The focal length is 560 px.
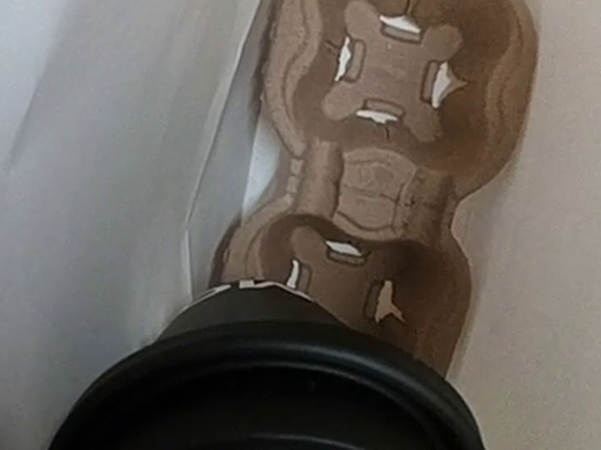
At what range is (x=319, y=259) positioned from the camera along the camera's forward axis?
0.281 m

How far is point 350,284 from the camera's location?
0.282 metres

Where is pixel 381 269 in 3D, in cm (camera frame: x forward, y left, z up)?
(27.8, -4.1, -2.2)

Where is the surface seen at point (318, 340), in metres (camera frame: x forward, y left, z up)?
(0.085, -0.003, -0.018)

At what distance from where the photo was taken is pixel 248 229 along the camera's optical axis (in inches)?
10.70

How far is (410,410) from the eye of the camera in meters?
0.087

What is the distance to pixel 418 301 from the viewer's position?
0.270 m

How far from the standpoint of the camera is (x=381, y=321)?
0.280 m

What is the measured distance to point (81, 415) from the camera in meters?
0.083

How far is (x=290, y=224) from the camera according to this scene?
0.902 ft

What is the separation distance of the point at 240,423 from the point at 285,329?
17 mm

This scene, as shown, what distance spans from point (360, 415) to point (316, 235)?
0.198 metres

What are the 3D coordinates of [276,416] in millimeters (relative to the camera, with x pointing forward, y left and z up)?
(76, 3, -27)

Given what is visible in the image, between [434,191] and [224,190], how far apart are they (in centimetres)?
10.2

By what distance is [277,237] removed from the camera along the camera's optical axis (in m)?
0.275
